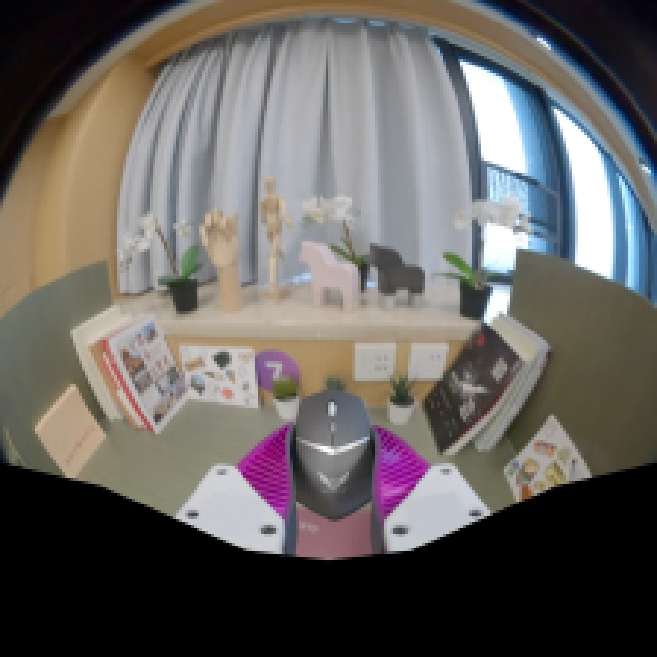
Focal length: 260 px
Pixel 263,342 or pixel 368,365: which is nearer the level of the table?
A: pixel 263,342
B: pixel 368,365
B
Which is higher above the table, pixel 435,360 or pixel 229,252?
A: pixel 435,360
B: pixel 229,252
B
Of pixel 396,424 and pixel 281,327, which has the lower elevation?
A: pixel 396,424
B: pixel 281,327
A
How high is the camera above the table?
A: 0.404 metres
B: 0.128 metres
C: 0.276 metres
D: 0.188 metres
A
